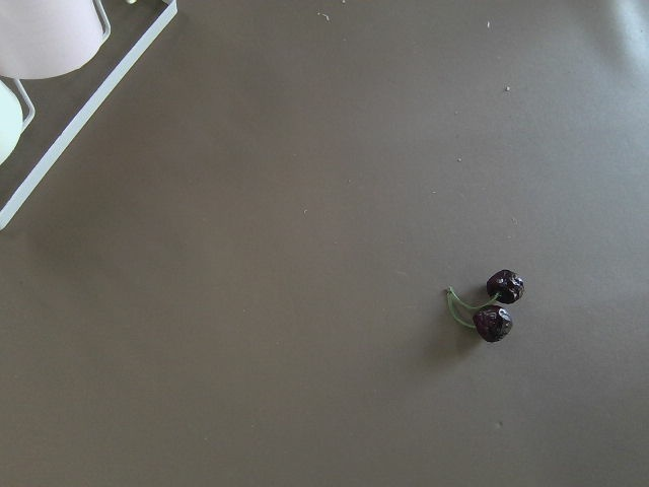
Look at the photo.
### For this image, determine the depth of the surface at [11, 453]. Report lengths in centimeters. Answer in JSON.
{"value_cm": 29.1}

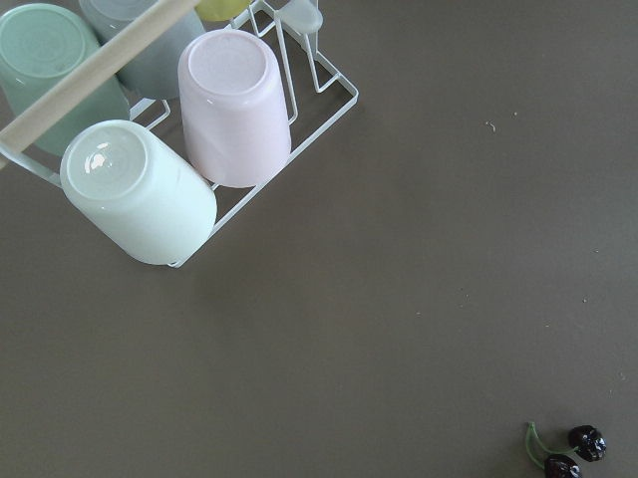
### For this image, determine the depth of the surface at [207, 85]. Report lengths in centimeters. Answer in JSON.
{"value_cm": 25.6}

